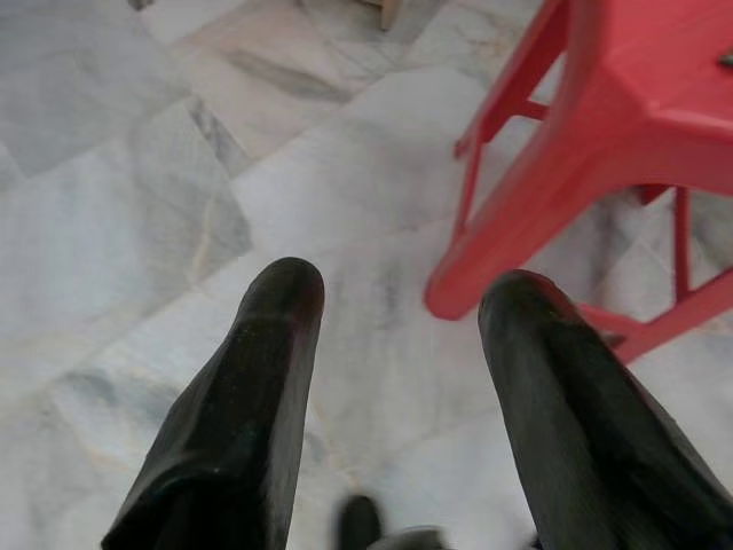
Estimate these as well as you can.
* **point <55, 105> depth estimate:** 32.7 inches
* **point <665, 149> depth estimate:** 13.0 inches
* **point <215, 23> depth estimate:** 35.2 inches
* **point <265, 104> depth estimate:** 33.2 inches
